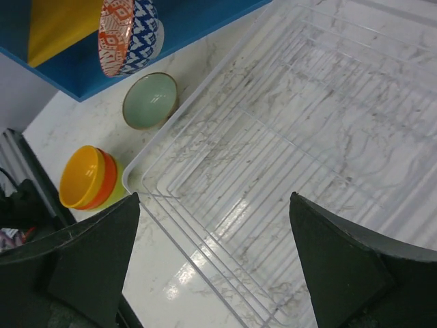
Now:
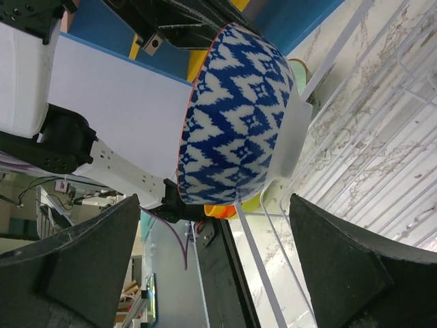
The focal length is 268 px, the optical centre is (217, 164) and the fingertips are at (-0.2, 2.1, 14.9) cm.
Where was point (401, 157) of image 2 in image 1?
[238, 150]
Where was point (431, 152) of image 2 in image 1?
[254, 147]
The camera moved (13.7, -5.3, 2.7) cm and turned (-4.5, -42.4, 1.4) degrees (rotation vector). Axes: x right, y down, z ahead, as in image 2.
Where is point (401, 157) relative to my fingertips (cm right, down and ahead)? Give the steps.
In image 1: (238, 150)
Lens distortion: small
Corrected for the turn = (238, 150) rotated by (4.5, 42.4, -1.4) degrees = (504, 112)
Parallax in x = 504 - 401 = 103 px
Pixels from centre = 504 - 217 = 287 px
Depth = (focal length * move right - pixels from centre * move ahead) / parallax = (268 * 13.7 - 287 * 2.7) / 103 = (3671.6 - 774.9) / 103 = 2896.7 / 103 = 28.1 cm
Right of the camera ≈ 19.5 cm
Down from the camera ≈ -0.7 cm
From the fingertips = (right, down, depth) - fingertips = (19.5, -0.7, 28.1) - (-0.2, 2.1, 14.9) = (19.7, -2.8, 13.2) cm
Between the fingers? no
